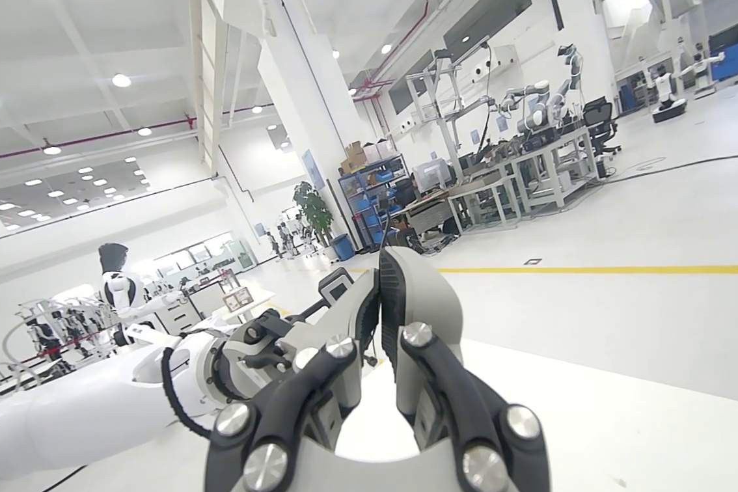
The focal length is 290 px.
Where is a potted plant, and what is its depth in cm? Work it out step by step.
Pixel: (310, 200)
Opposite edges: (300, 183), (331, 239)
Size in pixels = √((331 − 300)² + (239 − 183)²) = 64 px
Physical size ≈ 117.5 cm
Distance from the camera = focal length × physical size ÷ size in pixels = 290 × 117.5 ÷ 64 = 532.4 cm
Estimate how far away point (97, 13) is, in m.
3.868
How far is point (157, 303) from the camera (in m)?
2.575
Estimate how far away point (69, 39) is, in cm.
399.5
